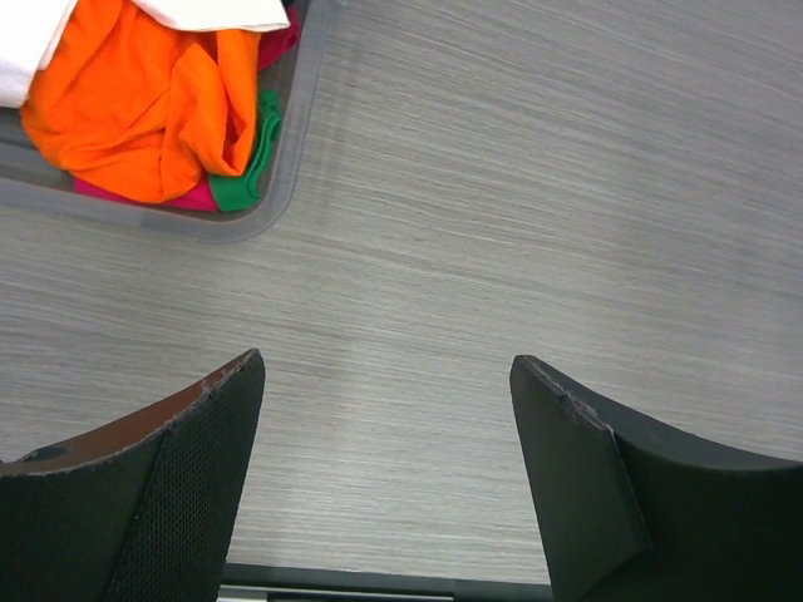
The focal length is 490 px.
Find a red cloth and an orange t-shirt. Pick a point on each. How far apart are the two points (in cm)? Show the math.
Red cloth: at (274, 43), depth ≈ 34.8 cm
Orange t-shirt: at (141, 105), depth ≈ 29.2 cm
Gap in the image plane ≈ 9.3 cm
Depth gap = 34.8 − 29.2 = 5.6 cm
Total distance = √(gap in the image plane² + depth gap²) = √(9.3² + 5.6²) = 10.9 cm
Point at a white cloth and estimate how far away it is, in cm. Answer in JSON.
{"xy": [31, 24], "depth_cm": 25.2}
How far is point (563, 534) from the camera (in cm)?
10.7
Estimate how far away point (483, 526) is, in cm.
37.0
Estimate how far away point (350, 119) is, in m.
0.384
